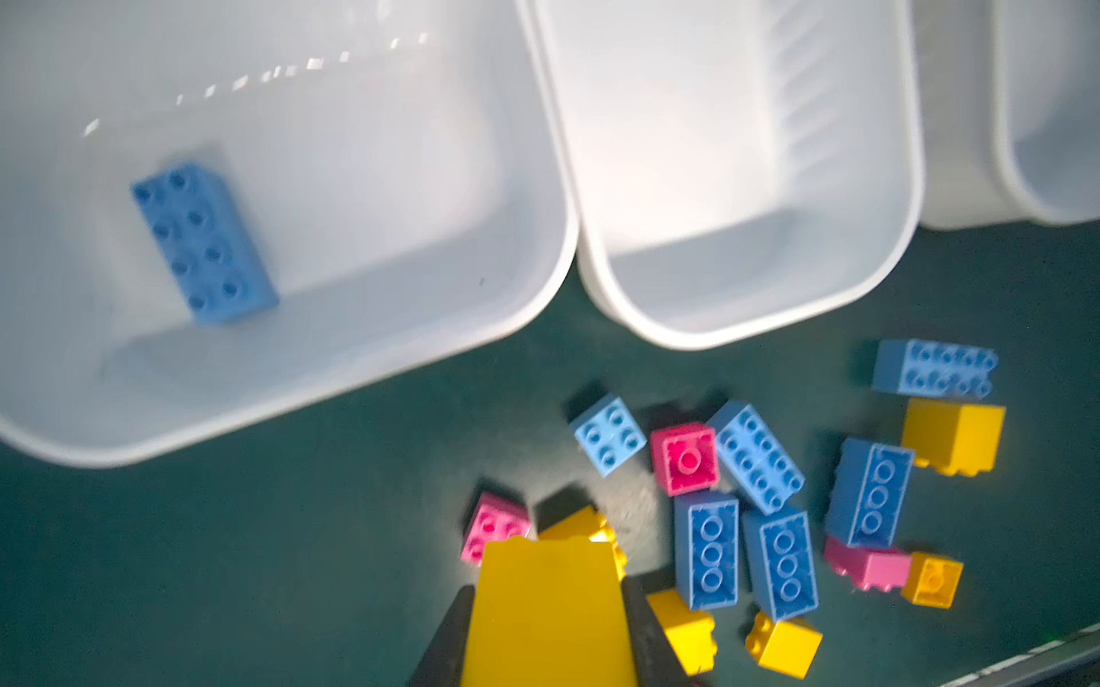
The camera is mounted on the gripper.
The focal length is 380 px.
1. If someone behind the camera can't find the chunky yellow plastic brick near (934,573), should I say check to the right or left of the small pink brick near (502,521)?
right
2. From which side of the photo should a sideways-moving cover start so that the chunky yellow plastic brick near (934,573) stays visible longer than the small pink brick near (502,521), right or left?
left
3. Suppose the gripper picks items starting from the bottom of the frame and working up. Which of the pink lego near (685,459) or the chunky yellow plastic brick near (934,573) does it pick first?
the chunky yellow plastic brick
